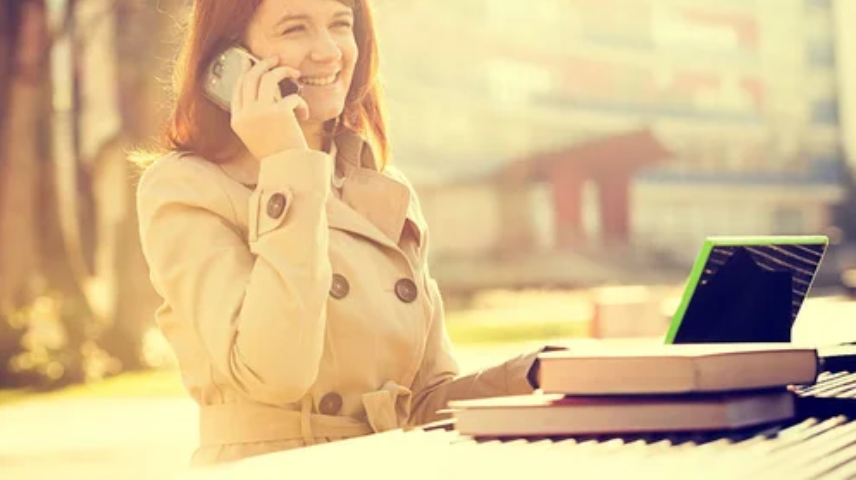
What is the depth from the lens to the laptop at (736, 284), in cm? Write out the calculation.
Edge pixels: (666, 342), (826, 237)
True size across the view ≈ 17.6 cm
Size in the image = sqrt((826 - 666)^2 + (342 - 237)^2) = 191 px
Focal length ≈ 2640 px
Distance from the camera = focal length * true size / size in the image = 2640 * 17.6 / 191 = 243.3 cm
